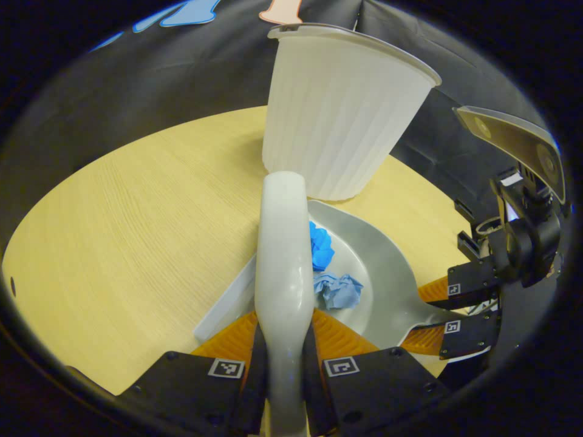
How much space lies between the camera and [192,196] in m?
0.245

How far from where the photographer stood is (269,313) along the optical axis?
104 millimetres

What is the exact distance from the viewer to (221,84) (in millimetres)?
416

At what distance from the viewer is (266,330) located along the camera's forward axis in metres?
0.100

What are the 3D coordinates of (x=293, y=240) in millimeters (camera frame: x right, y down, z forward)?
(1, 16, 128)

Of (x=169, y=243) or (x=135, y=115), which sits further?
(x=135, y=115)

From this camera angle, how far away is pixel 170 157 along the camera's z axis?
0.939 feet

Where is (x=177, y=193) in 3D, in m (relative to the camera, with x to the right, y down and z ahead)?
(-0.162, -0.041, 0.241)

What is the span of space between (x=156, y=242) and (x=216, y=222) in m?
0.082

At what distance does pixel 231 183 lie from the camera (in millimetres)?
276

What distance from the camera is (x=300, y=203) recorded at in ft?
0.484

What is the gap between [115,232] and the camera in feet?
0.582

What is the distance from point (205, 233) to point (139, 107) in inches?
16.57

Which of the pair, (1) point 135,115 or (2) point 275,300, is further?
(1) point 135,115

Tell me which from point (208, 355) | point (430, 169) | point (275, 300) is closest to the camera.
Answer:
point (208, 355)

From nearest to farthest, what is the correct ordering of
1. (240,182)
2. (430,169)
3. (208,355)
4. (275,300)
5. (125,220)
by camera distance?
1. (208,355)
2. (275,300)
3. (125,220)
4. (240,182)
5. (430,169)

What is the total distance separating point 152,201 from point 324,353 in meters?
0.281

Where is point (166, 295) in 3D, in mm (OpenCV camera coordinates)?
(-131, 92, 159)

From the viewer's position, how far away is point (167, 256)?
18.6 centimetres

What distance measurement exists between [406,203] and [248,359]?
431mm

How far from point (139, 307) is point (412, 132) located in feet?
3.601

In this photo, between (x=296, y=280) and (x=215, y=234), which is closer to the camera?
(x=296, y=280)

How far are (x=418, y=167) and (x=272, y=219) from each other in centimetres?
106.0
